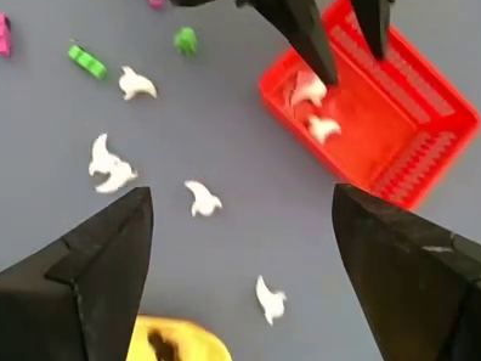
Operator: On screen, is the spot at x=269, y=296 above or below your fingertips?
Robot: Below
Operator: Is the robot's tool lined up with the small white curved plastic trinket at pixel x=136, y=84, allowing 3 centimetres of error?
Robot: No
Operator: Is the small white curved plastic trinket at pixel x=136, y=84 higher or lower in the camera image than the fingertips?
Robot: Higher
